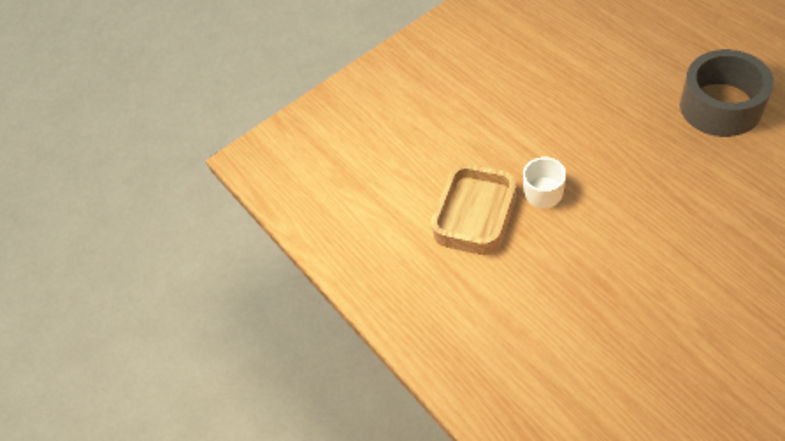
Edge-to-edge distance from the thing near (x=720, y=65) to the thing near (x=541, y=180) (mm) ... 182
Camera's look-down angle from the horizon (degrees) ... 55
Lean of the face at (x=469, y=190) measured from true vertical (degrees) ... 90
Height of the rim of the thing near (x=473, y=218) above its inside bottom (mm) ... 18
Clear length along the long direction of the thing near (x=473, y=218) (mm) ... 90
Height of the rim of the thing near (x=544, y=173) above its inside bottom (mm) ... 33
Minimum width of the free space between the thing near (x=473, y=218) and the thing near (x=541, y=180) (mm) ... 9
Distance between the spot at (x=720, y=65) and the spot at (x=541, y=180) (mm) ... 269
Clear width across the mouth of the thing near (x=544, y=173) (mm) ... 44
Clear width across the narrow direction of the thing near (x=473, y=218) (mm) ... 67
